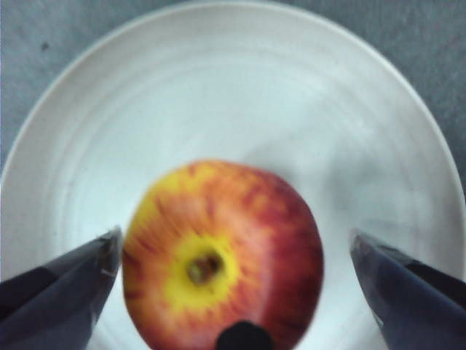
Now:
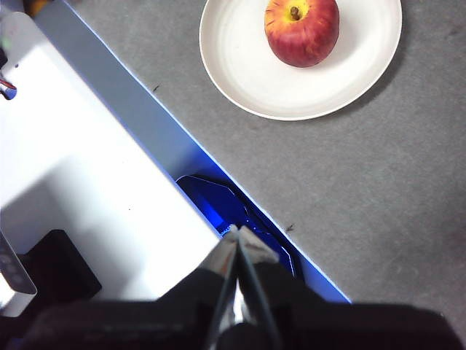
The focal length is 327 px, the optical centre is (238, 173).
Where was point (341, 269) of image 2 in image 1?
out of view
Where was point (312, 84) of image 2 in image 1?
hidden
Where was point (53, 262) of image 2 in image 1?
out of view
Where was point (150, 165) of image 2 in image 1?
out of view
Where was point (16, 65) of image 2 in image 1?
out of view
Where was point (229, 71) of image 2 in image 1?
hidden
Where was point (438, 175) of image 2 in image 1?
out of view
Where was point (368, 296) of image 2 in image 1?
out of view
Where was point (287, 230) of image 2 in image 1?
out of view
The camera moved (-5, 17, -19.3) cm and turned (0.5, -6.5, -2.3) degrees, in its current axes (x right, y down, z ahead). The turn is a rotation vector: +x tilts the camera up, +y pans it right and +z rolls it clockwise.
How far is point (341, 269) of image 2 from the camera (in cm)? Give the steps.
Same point in image 1: out of view, so can't triangulate
Depth ≈ 30.8 cm
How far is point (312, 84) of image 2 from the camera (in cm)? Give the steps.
Same point in image 1: hidden, so can't triangulate
Depth ≈ 34.0 cm
